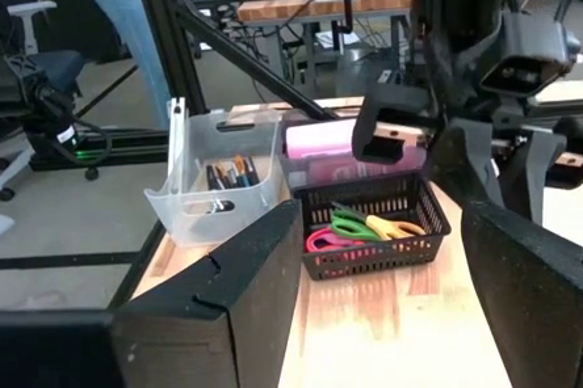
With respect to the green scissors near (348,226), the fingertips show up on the right side of the frame.
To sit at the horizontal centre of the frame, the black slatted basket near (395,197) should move left.
